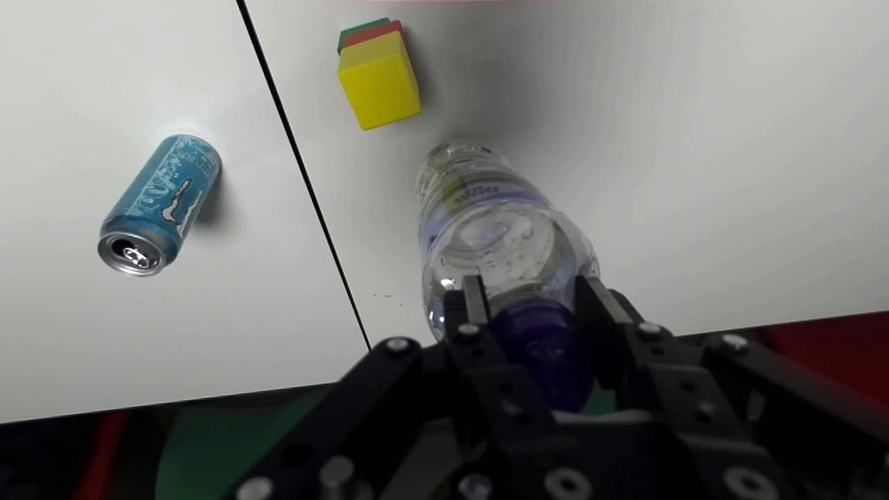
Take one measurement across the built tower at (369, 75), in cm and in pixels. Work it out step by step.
Actual size ≈ 5.4 cm
Opposite edges: (341, 83), (411, 64)
Apparent size = √((411 - 341)² + (83 - 64)²) = 73 px
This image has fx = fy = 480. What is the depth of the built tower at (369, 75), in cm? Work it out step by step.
Depth = focal length · actual size / apparent size = 480 · 5.4 / 73 = 35.5 cm
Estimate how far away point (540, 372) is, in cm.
14.0
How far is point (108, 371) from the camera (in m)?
0.817
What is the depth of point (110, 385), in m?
0.846
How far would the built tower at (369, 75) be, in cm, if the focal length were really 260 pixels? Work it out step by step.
Depth = focal length · actual size / apparent size = 260 · 5.4 / 73 = 19.2 cm
